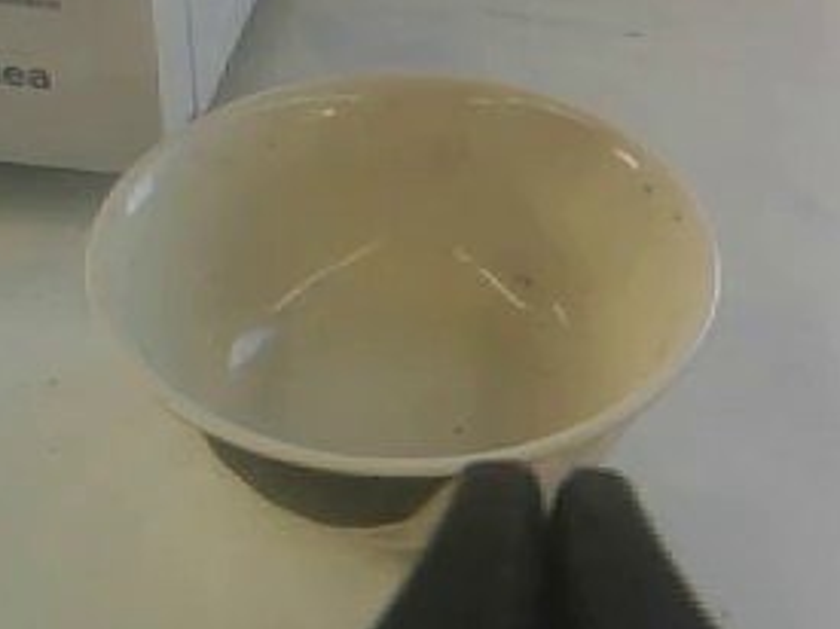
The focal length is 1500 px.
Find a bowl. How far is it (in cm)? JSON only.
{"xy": [404, 276], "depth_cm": 37.9}
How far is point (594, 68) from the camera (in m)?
0.476
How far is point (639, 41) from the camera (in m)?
0.492
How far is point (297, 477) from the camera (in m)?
0.276
